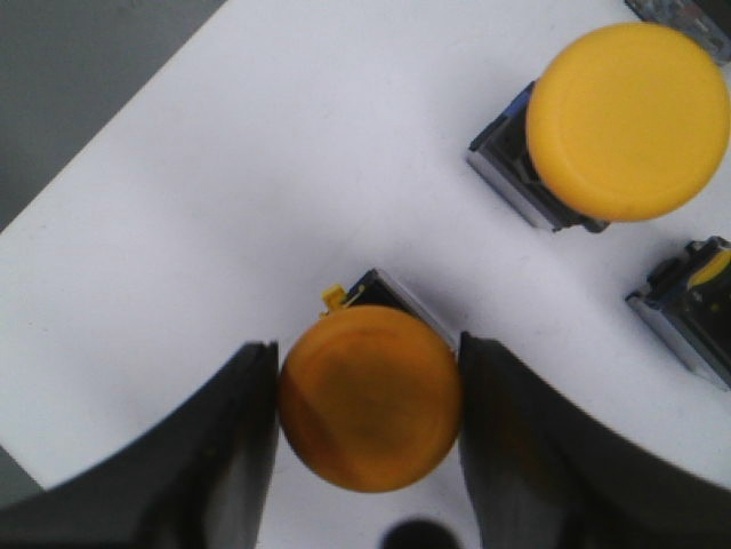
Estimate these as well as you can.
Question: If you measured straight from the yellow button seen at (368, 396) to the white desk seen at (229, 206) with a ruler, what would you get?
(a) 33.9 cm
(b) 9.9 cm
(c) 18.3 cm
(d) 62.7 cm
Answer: b

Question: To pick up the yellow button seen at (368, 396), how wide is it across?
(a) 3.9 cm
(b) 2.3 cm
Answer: a

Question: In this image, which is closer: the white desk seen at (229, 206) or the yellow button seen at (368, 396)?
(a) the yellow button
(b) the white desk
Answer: a

